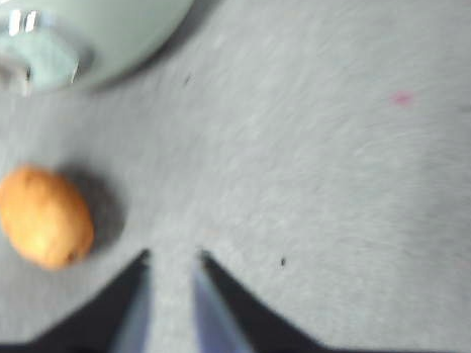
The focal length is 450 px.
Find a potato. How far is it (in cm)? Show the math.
Position in the image: (45, 222)
Endpoints: (16, 169), (72, 262)
Size in pixels = sqrt((72 - 16)^2 + (262 - 169)^2) = 109 px
Physical size ≈ 8.5 cm
Depth = focal length * physical size / size in pixels = 450 * 8.5 / 109 = 35.1 cm
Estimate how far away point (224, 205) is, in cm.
32.9
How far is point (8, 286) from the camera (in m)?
0.384
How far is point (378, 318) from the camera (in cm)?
27.0
